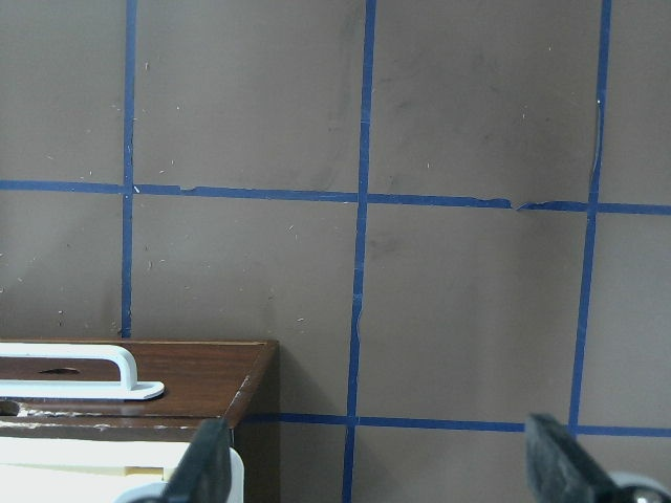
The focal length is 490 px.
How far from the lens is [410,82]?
49.4 centimetres

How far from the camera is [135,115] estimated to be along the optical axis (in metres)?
0.501

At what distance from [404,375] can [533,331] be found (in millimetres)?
144

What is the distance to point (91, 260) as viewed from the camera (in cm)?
51.3

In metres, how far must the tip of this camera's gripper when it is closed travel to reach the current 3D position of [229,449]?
0.047

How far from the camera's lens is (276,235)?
50.9 cm

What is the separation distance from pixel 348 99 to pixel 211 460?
0.429 metres

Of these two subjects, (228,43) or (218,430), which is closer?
(218,430)

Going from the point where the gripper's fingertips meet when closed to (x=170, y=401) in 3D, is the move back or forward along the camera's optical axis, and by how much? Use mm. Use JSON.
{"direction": "forward", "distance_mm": 207}

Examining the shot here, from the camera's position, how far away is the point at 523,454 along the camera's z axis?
52.6 centimetres

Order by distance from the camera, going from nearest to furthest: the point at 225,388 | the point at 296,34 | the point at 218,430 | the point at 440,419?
the point at 218,430
the point at 225,388
the point at 296,34
the point at 440,419

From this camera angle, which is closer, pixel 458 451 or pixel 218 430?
pixel 218 430

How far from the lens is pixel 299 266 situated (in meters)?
0.512

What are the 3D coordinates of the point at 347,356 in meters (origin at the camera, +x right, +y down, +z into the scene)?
(0.011, 0.111, 0.519)

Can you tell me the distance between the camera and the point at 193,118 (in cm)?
50.0

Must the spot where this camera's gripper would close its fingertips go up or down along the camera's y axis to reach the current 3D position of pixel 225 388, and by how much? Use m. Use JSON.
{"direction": "down", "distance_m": 0.050}

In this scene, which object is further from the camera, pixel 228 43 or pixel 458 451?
pixel 458 451

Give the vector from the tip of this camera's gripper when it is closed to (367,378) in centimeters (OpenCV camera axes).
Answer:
(2.1, 7.7, 36.0)

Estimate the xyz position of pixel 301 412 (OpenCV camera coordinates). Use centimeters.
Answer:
(-3.8, 17.2, 52.5)

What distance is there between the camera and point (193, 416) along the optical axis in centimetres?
33.8

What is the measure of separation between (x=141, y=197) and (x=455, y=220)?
1.077 ft

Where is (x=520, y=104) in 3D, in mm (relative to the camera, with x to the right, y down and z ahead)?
(187, -152, 495)

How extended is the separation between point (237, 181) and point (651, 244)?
0.436m

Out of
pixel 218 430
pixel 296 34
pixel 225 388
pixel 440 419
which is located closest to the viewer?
pixel 218 430

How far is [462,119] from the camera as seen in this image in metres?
0.497

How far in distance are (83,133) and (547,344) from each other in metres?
0.534

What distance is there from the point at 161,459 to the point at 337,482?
0.969 ft
